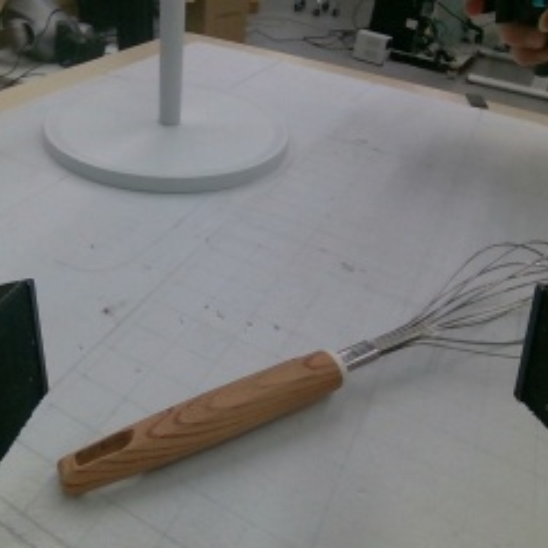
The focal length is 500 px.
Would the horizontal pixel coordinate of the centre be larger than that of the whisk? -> no
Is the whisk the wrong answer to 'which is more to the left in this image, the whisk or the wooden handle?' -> yes
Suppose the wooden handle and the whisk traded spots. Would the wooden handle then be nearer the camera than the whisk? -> no
